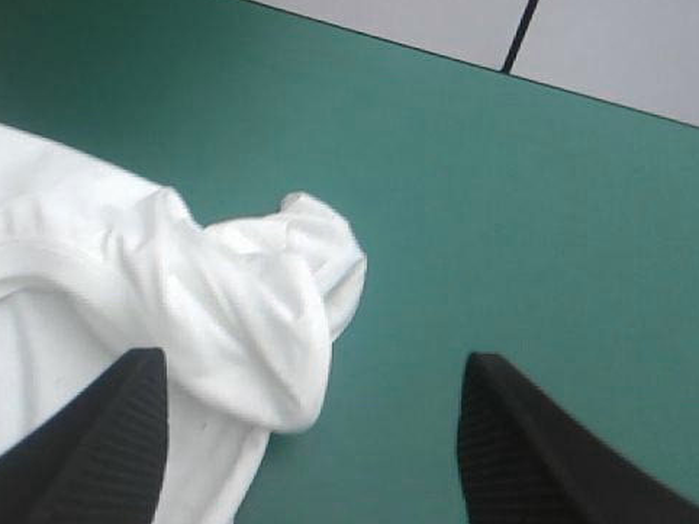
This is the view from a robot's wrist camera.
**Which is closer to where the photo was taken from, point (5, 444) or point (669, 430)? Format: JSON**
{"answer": "point (5, 444)"}

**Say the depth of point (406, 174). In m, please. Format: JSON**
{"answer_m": 0.483}

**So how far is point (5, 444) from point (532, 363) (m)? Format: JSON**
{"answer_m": 0.301}

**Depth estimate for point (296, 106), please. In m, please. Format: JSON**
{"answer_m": 0.488}

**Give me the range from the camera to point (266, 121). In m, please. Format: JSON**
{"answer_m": 0.478}

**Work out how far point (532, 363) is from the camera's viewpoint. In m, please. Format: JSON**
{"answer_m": 0.449}

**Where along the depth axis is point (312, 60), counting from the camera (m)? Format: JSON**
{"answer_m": 0.506}

